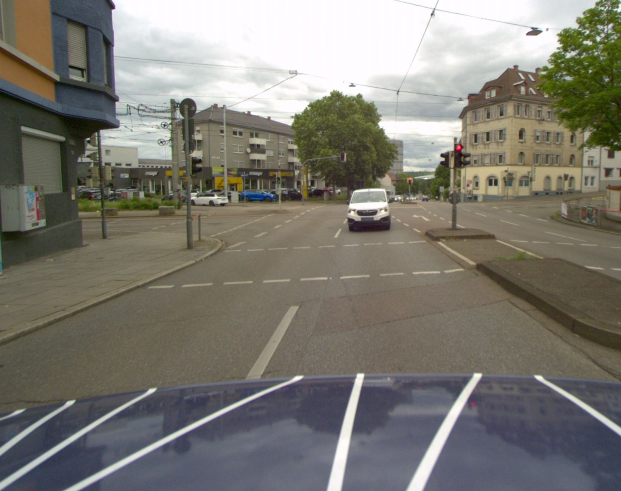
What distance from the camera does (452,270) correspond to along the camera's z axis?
312 inches

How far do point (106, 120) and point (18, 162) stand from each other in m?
3.60

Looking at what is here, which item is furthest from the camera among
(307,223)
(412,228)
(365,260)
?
(307,223)

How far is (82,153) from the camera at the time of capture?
13.0 m

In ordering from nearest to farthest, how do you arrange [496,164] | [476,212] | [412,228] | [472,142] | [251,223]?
1. [412,228]
2. [251,223]
3. [476,212]
4. [496,164]
5. [472,142]

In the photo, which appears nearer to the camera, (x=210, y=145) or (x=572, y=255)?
(x=572, y=255)

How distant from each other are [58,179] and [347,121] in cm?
4267

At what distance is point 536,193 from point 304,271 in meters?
46.4

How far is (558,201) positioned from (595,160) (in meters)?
14.0

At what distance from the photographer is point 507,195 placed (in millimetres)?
42145

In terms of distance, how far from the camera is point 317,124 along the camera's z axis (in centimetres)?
4958

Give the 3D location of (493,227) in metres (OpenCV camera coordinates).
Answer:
(10.54, -1.00, 18.53)

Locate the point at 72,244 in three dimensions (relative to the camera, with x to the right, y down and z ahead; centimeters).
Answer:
(-720, -13, 1213)

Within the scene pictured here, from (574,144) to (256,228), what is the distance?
51.1 m

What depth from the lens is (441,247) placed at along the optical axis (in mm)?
10393

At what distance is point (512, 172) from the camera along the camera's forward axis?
40.3 m

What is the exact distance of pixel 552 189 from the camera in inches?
1692

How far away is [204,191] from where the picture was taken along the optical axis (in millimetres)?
56005

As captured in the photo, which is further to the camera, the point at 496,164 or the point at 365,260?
the point at 496,164

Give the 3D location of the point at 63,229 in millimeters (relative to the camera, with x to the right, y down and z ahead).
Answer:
(-7144, -564, 11537)

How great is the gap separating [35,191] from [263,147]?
58993 mm

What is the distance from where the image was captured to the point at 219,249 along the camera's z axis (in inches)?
475

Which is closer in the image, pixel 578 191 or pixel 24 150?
pixel 24 150
